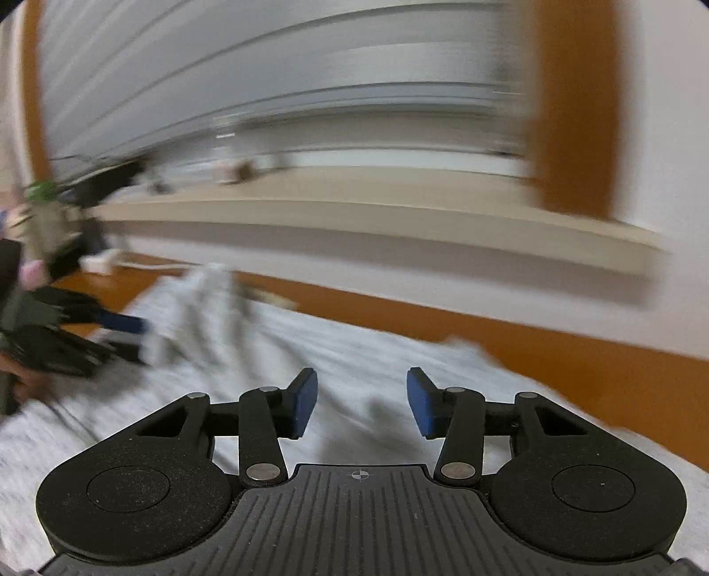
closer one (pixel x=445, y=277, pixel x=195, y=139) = pixel x=445, y=277
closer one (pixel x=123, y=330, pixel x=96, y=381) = pixel x=96, y=381
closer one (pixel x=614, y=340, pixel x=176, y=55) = pixel x=614, y=340
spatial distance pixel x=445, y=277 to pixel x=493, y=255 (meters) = 0.048
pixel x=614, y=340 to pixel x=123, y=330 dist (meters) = 0.481
